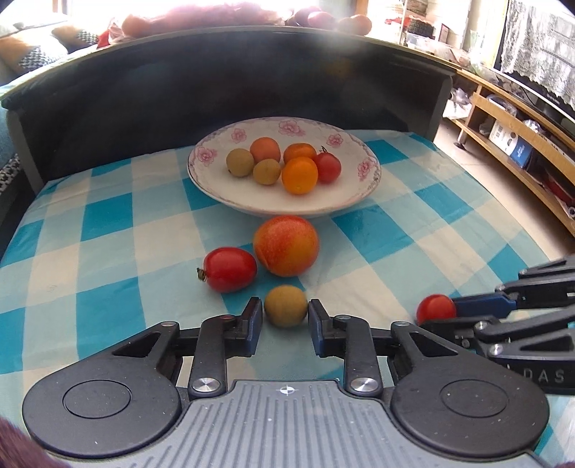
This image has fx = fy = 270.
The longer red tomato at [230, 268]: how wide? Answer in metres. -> 0.035 m, roughly.
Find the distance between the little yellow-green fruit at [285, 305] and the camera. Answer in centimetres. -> I'd say 15.1 cm.
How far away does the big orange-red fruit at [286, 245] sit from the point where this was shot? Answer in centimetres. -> About 16.7 cm.
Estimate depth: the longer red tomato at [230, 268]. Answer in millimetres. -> Its depth is about 167 mm.
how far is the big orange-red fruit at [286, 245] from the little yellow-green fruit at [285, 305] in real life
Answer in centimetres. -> I get 3.8 cm.
